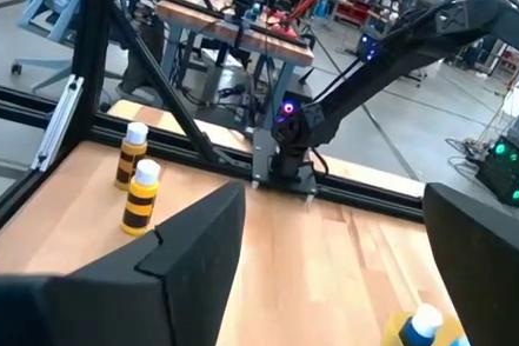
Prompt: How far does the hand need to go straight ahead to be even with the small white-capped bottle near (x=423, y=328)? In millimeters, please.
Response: 213 millimetres

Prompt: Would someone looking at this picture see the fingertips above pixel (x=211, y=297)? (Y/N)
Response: Y

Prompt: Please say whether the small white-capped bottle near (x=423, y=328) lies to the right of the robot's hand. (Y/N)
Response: Y

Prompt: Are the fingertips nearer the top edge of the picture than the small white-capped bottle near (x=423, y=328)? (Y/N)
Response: Y

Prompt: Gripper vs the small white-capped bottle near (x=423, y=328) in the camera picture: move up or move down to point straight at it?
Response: down

